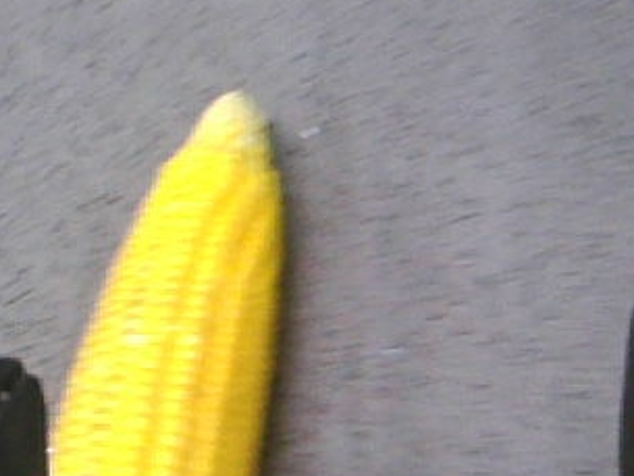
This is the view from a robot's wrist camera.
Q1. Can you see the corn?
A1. Yep

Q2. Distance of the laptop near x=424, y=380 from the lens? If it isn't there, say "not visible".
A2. not visible

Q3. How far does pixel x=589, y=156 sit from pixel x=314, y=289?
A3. That's roughly 0.103 meters.

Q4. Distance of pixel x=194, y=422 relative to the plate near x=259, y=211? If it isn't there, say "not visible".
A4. not visible

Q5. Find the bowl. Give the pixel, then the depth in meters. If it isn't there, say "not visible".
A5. not visible

